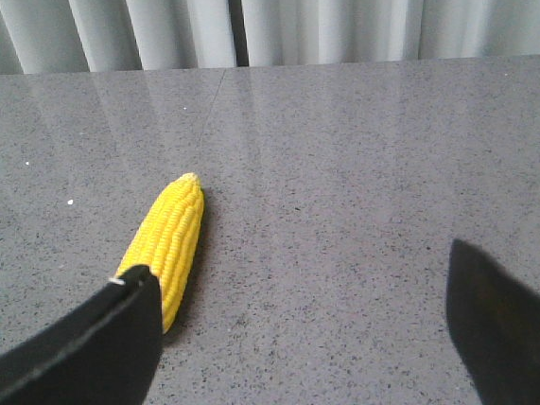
1. How far ahead of your fingertips is the corn at (165, 241), counting only the way the gripper faces? Tell me briefly.
Around 8.4 in to go.
2. Is the corn at (165, 241) leftward or rightward of the gripper? Tell me briefly.
Easy: left.
